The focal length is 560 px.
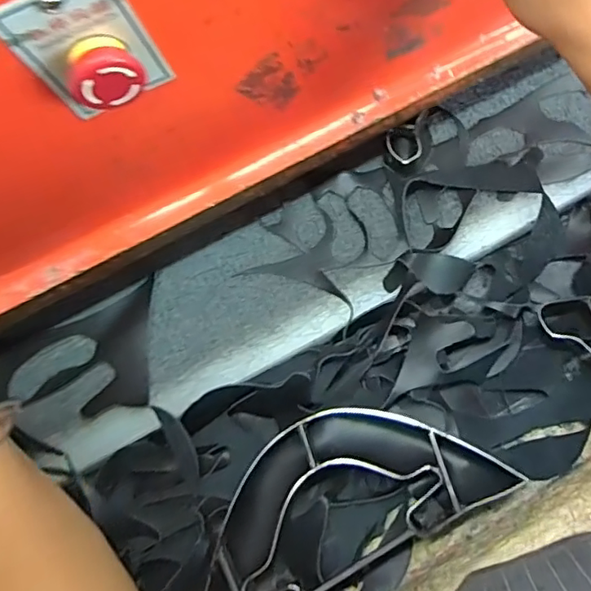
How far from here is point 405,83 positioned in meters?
0.46

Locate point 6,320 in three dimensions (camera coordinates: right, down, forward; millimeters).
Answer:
(-210, 14, 464)

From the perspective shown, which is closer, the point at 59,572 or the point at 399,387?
the point at 59,572

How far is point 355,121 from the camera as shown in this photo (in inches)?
18.03

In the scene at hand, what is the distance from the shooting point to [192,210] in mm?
467

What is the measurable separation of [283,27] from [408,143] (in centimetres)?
19.5

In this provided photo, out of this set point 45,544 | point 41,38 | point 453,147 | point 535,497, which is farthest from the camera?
point 453,147

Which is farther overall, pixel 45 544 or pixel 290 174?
pixel 290 174

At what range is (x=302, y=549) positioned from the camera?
469mm

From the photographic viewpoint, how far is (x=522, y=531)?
419 mm

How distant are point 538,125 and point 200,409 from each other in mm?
400

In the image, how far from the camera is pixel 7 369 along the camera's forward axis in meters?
0.54

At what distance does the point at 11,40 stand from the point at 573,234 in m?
0.47

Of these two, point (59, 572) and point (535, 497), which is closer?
point (59, 572)

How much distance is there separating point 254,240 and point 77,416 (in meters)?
0.20

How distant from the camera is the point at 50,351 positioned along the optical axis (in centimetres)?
53.1

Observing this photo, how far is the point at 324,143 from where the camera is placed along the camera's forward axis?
1.508ft

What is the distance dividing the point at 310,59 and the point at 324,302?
0.21 m

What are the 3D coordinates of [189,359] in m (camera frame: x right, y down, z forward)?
(-0.086, 0.050, 0.511)

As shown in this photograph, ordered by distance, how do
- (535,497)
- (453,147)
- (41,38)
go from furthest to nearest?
(453,147) > (535,497) > (41,38)

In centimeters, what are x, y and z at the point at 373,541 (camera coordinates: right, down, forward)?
(6.4, 18.5, 46.3)

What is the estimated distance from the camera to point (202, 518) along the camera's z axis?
47.8cm

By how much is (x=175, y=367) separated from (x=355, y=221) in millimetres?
197
